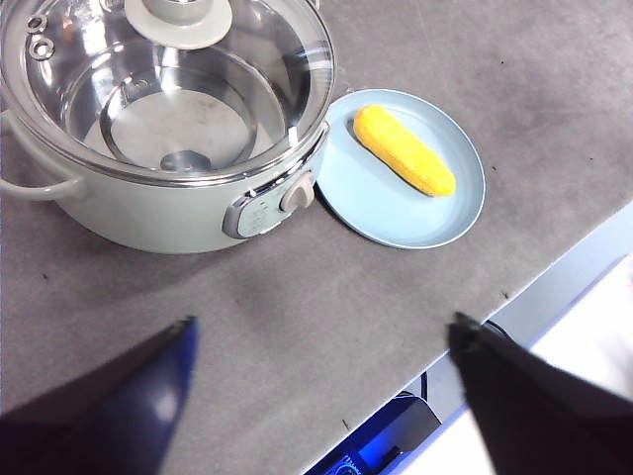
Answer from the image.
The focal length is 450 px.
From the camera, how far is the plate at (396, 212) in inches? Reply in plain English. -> That's 18.7 in.
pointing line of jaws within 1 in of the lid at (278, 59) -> No
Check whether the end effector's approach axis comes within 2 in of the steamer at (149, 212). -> No
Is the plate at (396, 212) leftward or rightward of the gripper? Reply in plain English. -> The answer is right.
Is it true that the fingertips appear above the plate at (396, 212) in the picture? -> No.
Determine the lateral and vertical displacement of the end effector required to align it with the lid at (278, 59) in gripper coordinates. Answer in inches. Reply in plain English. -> The alignment correction needed for the lid at (278, 59) in the gripper's own frame is 1.6 in left and 3.2 in up.
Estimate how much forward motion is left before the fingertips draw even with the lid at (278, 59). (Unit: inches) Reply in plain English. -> The lid at (278, 59) is 12.8 in ahead.
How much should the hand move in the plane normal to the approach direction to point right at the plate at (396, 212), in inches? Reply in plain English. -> To center the plate at (396, 212) on the tool axis, the gripper moves 3.0 in right and 2.7 in down.
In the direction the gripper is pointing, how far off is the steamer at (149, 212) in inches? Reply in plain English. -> Approx. 7.5 in.
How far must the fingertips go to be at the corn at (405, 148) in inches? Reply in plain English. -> Estimated at 15.0 in.
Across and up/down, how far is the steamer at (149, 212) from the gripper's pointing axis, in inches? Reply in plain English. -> It's 4.9 in left and 0.9 in down in the gripper's frame.
